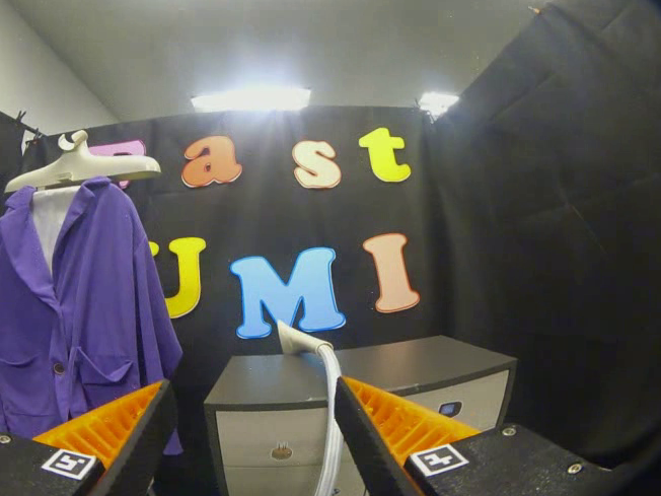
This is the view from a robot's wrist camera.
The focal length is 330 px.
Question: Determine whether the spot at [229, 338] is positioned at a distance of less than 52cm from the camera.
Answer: no

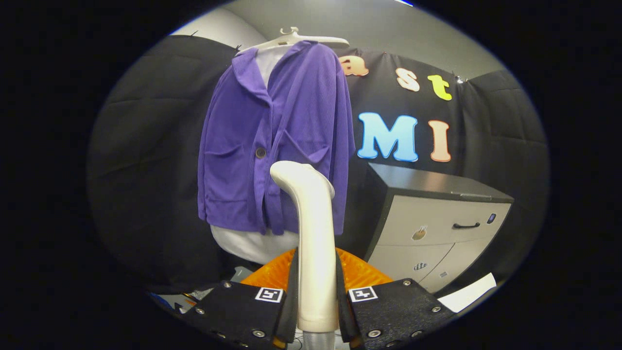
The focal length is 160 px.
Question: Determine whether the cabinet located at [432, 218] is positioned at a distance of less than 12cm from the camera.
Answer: no

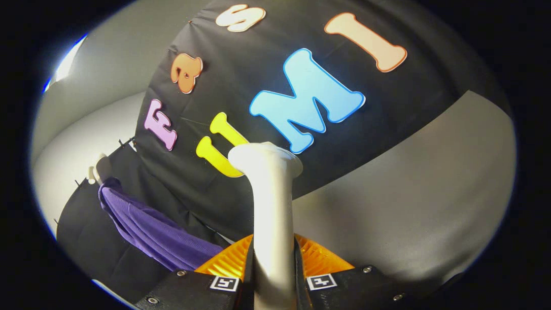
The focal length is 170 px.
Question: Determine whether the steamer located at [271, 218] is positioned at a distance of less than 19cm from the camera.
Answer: yes

